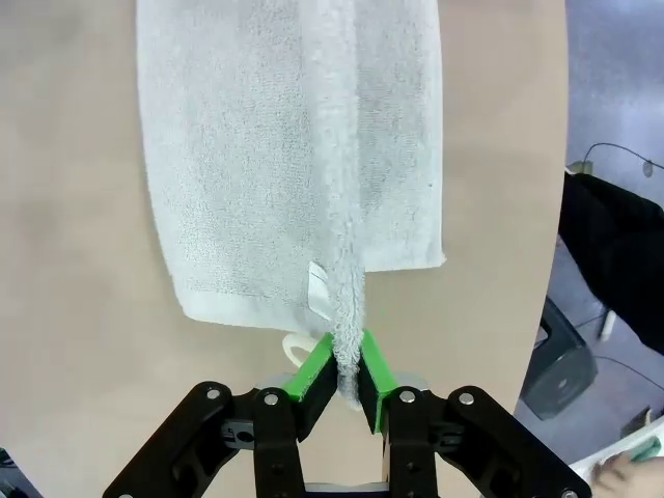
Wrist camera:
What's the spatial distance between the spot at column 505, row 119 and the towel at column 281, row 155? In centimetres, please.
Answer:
14.6
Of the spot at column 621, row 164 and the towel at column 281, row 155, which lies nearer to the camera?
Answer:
towel at column 281, row 155
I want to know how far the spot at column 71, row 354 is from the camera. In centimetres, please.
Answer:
24.6
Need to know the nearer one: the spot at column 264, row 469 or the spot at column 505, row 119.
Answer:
spot at column 264, row 469
